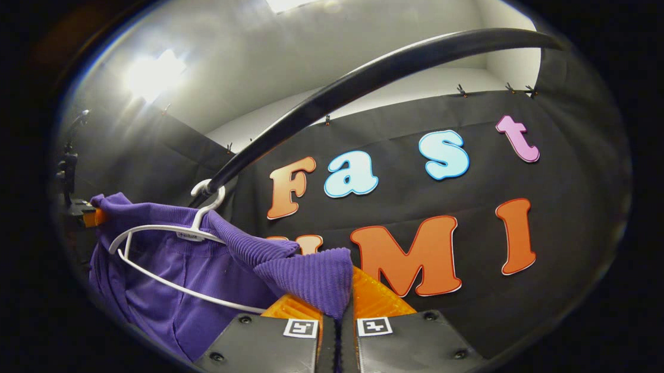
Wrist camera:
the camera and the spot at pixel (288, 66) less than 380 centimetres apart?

Yes.

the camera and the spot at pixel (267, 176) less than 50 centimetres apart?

No.

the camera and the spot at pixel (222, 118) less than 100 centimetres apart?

No.

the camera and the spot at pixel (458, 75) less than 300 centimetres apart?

Yes.

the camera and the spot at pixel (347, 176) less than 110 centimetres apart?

Yes.

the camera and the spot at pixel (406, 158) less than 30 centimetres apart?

No.

